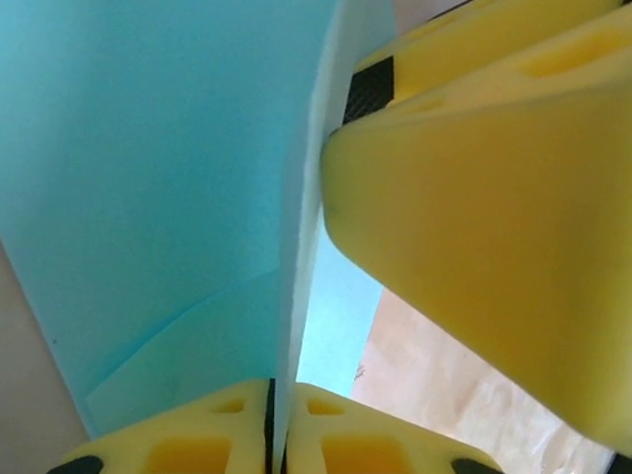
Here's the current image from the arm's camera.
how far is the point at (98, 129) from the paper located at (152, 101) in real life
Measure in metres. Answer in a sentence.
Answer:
The vector from the paper located at (152, 101) to the point at (98, 129) has a length of 0.011 metres.
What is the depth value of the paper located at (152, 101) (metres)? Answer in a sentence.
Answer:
In this image, the depth of the paper located at (152, 101) is roughly 0.082 metres.
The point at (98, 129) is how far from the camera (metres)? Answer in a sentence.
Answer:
By my estimate, the point at (98, 129) is 0.076 metres from the camera.
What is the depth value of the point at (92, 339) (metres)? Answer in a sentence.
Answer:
The distance from the camera to the point at (92, 339) comes out to 0.081 metres.
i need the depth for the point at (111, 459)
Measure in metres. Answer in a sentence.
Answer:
Along the camera's viewing axis, the point at (111, 459) is 0.063 metres out.
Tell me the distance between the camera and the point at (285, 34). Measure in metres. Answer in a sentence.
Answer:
The distance between the lens and the point at (285, 34) is 0.099 metres.
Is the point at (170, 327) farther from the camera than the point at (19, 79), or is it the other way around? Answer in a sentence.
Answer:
Seen from the camera, of the point at (170, 327) and the point at (19, 79) the further one is the point at (170, 327).
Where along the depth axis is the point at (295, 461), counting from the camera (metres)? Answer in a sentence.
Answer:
By my estimate, the point at (295, 461) is 0.065 metres from the camera.
